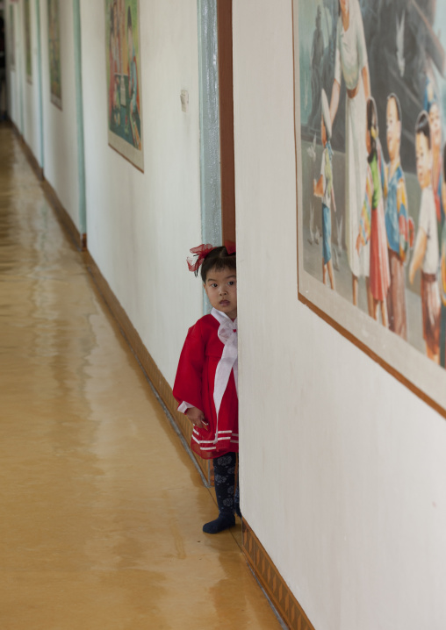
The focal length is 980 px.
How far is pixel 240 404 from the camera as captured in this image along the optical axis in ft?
12.1

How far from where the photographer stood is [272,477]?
3271 mm

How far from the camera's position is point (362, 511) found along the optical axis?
2.37 m

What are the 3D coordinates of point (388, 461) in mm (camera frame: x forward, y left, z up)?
(2156, -363, -323)

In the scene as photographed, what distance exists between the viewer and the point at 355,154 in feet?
7.25

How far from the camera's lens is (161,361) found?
562 centimetres

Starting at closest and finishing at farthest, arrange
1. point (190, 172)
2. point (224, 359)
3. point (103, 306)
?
point (224, 359) < point (190, 172) < point (103, 306)

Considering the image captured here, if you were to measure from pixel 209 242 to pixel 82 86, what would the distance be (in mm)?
5713

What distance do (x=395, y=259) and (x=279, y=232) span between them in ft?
3.33

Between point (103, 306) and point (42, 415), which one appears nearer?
point (42, 415)

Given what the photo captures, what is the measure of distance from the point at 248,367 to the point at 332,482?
3.14ft

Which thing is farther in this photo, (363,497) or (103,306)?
(103,306)

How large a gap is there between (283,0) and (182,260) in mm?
2131

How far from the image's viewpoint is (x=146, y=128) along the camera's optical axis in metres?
5.70

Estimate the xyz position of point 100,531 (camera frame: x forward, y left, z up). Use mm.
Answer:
(3953, 493, -871)

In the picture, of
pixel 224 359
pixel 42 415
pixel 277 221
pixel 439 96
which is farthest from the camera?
pixel 42 415

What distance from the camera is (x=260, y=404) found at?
3365 mm

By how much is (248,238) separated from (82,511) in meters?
1.49

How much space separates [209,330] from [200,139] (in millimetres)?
893

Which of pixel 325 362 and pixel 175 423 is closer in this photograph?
pixel 325 362

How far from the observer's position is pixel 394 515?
2.14 meters

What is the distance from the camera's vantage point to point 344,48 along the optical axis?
2.25 m

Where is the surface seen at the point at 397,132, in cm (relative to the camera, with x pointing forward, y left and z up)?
(194, -34, 36)
